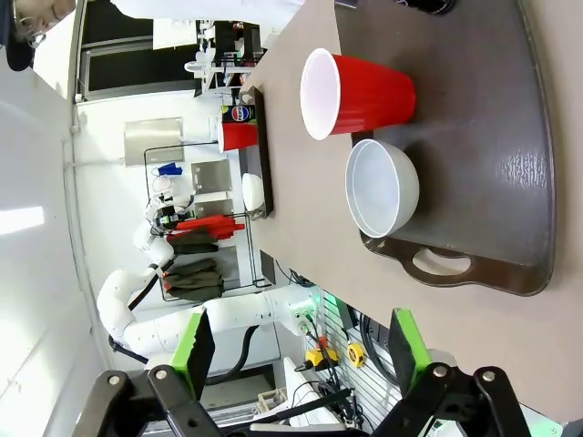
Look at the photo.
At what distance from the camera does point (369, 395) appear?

0.829 metres

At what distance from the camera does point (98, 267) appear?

3.603 metres

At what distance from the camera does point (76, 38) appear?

2.920 metres

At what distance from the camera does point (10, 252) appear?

1.826 metres

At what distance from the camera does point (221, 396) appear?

4.983 metres

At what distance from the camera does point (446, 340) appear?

0.347 metres

